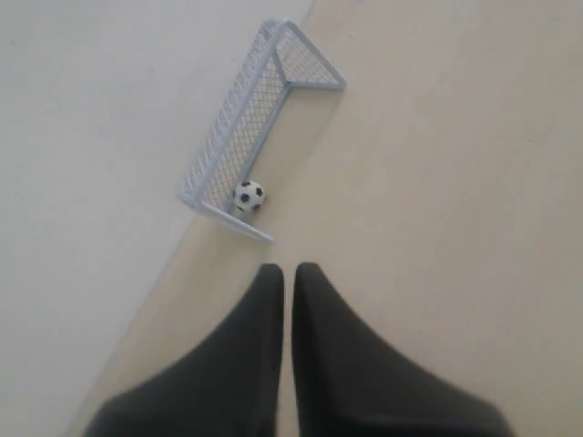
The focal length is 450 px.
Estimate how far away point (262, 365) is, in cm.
6.8
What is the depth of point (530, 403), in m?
0.30
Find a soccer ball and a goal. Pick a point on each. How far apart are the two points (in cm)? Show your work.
Soccer ball: pixel (250, 195), depth ~ 51.2 cm
Goal: pixel (282, 63), depth ~ 52.3 cm
Offset in the image plane ~ 15.8 cm
Depth offset = 52.3 - 51.2 = 1.1 cm
Distance = sqrt(offset in the image plane**2 + depth offset**2) = sqrt(15.8**2 + 1.1**2) = 15.8 cm
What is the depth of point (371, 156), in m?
0.45
